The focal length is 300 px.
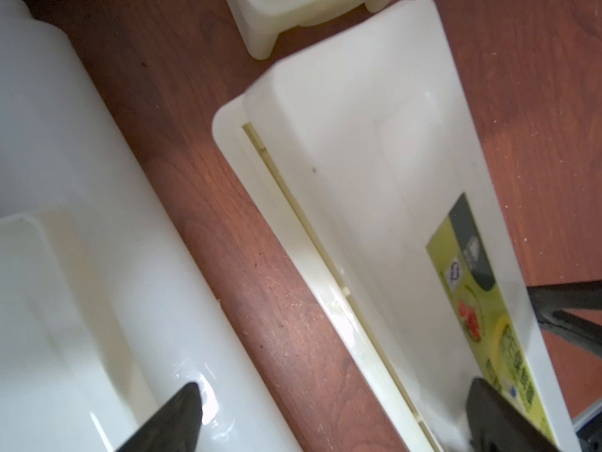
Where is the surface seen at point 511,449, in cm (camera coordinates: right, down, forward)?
(4.9, 4.9, 6.7)

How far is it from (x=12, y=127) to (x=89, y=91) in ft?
0.11

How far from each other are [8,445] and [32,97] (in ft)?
0.41

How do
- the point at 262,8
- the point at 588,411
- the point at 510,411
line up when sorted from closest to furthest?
the point at 510,411 < the point at 262,8 < the point at 588,411

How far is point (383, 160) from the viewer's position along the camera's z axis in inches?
3.45

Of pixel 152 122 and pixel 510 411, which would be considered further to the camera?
pixel 152 122

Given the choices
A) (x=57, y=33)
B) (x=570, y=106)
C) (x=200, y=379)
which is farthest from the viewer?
(x=570, y=106)

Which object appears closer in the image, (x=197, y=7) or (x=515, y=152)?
(x=197, y=7)

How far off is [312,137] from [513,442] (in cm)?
8.3

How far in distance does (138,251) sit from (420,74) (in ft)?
0.47

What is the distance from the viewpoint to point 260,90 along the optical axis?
0.265ft

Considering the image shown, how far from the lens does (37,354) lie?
0.430 ft

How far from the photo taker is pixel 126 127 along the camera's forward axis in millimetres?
171

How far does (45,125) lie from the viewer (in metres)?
0.14

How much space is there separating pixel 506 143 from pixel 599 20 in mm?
111

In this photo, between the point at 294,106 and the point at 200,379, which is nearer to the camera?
the point at 294,106

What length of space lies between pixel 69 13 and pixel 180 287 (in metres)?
0.14

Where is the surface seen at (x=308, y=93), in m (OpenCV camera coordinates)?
(0.003, -0.032, 0.078)

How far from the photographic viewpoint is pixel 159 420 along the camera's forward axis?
0.268ft

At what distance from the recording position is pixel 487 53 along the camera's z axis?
0.19 m

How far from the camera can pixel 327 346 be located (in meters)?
0.22

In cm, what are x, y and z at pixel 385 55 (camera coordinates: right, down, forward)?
(2.5, -4.8, 8.6)

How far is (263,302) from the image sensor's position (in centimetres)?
20.5
